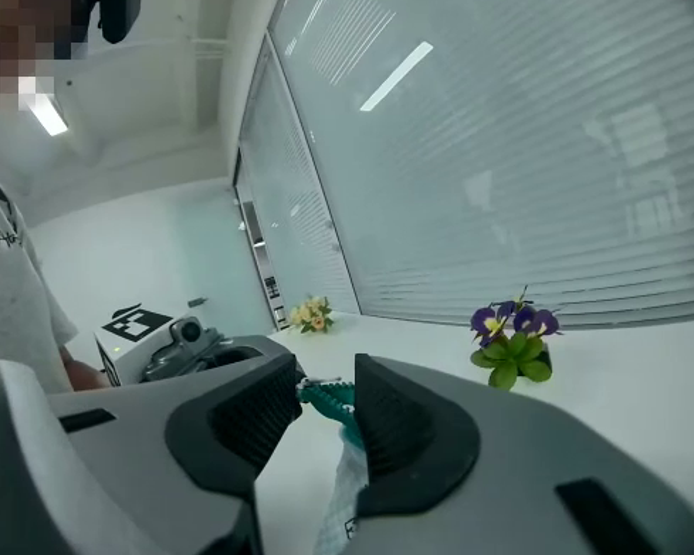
Q: Estimate the camera's range to the spot at (x=264, y=317). Give it in cm.
A: About 250.0 centimetres.
Q: Let me know whether the spot at (x=197, y=232) is farther from the camera than 400 centimetres. Answer yes or no.
A: No.
Q: Can you see whether the spot at (x=146, y=205) or the spot at (x=463, y=136) is farther from the camera?
A: The spot at (x=146, y=205).
Q: need distance the spot at (x=273, y=121) to the spot at (x=264, y=317)
Give it in cm.
A: About 214.4 centimetres.
Q: From this vantage point, how far off is the spot at (x=487, y=159)? Give it in cm.
A: About 34.1 centimetres.
Q: What's the camera depth reading for the spot at (x=273, y=121)? Give it in cm.
A: About 94.8 centimetres.
Q: I'd like the distance from the camera to the spot at (x=386, y=213). Give it in cm.
A: About 59.7 centimetres.
